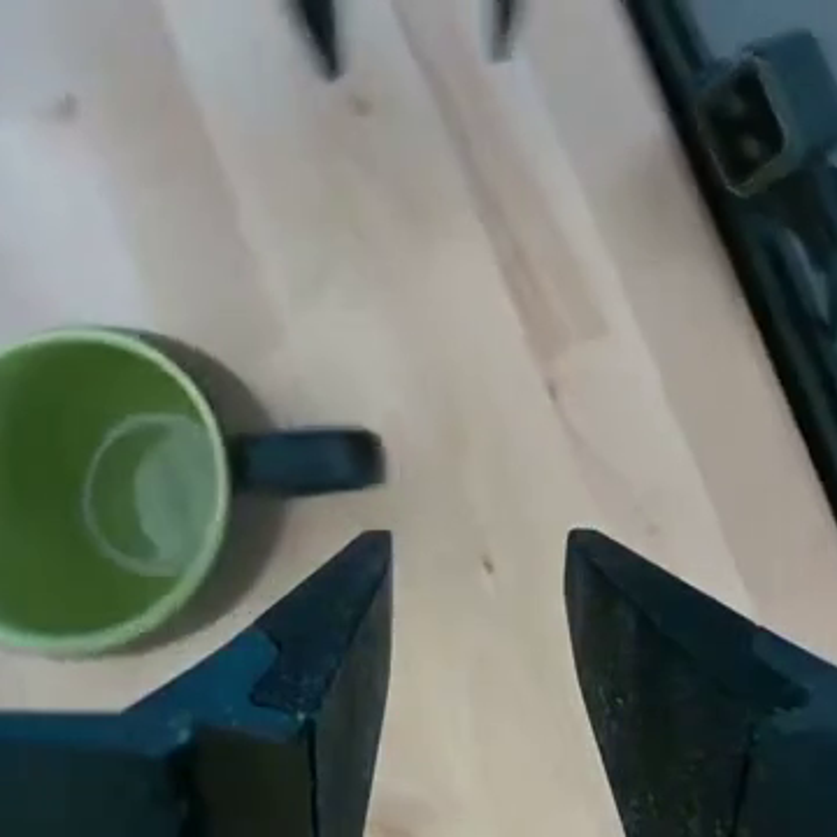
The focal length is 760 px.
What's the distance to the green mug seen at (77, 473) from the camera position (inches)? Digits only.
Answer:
11.4
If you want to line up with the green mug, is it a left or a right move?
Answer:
left
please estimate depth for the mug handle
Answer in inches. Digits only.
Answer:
11.0
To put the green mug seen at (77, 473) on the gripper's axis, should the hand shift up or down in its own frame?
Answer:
down
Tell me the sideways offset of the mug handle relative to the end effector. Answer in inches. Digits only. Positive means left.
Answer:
+2.1
